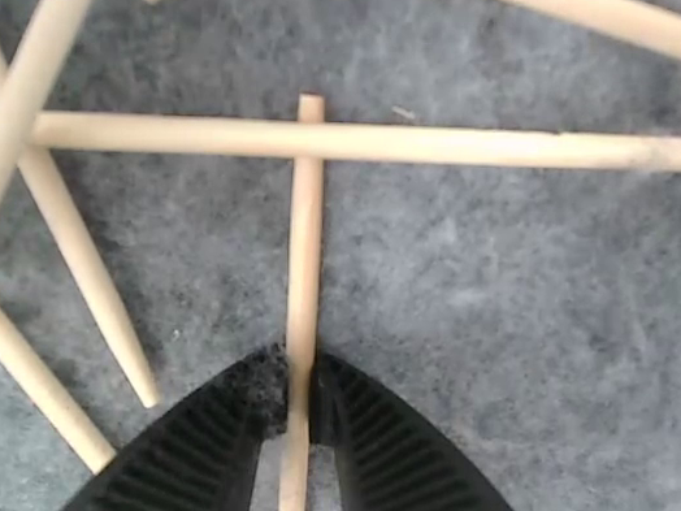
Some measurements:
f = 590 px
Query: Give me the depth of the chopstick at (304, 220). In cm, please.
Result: Its depth is about 11 cm.
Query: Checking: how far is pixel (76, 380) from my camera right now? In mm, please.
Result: Looks like 125 mm.
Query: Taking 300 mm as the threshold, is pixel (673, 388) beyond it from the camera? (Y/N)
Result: N
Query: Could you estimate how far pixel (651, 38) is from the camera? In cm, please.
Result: 11 cm, roughly.
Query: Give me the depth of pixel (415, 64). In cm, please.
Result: 11 cm, roughly.
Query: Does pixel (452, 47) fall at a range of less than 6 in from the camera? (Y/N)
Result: Y
